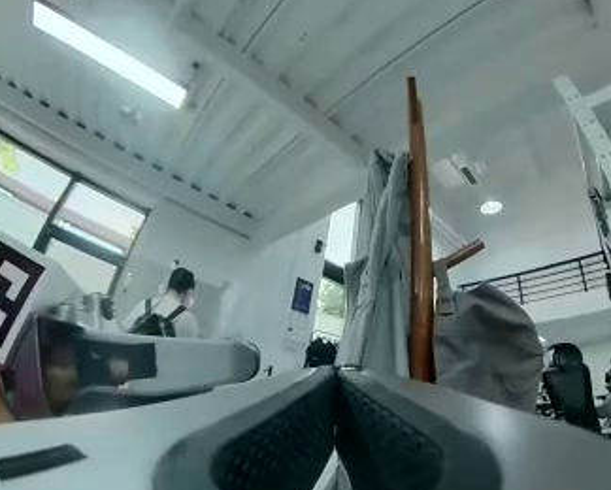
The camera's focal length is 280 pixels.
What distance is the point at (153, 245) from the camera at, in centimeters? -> 283.0 centimeters
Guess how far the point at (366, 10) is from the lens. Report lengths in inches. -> 46.8 inches
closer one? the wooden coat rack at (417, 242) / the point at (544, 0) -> the wooden coat rack at (417, 242)
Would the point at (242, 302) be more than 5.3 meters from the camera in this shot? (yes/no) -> no
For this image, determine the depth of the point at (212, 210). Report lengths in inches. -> 123.7 inches
